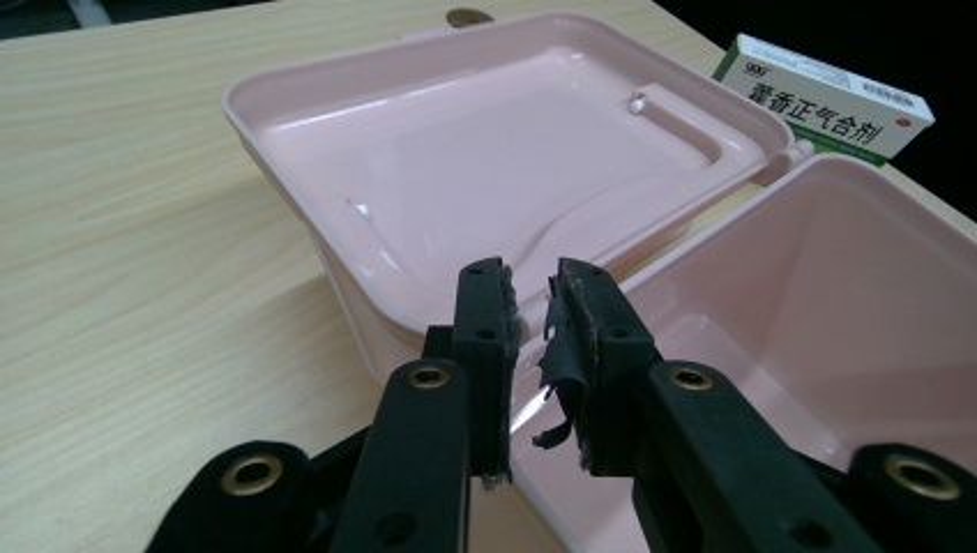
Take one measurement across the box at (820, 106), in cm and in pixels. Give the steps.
True span ≈ 14.5 cm
Endpoints: (718, 70), (911, 138)
Span in pixels = √((911 - 718)² + (138 - 70)²) = 205 px
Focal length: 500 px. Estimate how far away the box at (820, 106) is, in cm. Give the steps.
Distance from the camera = focal length · true span / span in pixels = 500 · 14.5 / 205 = 35.4 cm
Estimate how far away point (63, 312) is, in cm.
23.7
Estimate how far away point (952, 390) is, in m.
0.222
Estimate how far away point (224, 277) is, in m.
0.265
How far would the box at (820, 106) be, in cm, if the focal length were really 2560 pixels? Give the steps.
Distance from the camera = focal length · true span / span in pixels = 2560 · 14.5 / 205 = 181.1 cm
